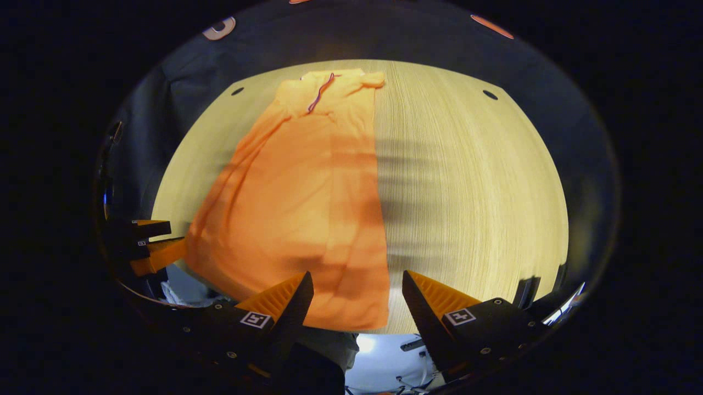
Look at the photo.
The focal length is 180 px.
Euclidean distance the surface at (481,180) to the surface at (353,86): 31.8 centimeters
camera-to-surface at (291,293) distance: 10.8 centimeters
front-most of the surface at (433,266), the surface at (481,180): The surface at (433,266)
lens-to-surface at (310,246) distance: 20.3 centimeters
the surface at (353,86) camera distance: 29.9 centimeters
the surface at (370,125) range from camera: 26.4 centimeters
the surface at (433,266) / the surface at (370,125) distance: 25.4 centimeters
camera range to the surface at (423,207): 21.2 centimeters
